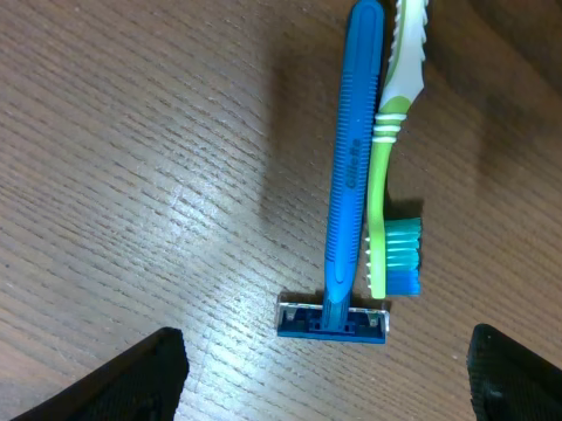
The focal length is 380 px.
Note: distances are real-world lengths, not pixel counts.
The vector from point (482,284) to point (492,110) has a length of 0.06 meters.
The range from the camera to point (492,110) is 0.11 meters.
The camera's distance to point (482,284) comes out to 0.14 meters.
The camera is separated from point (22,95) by 0.13 meters.
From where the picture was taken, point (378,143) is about 0.11 meters away.
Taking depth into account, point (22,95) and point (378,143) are 0.11 meters apart.
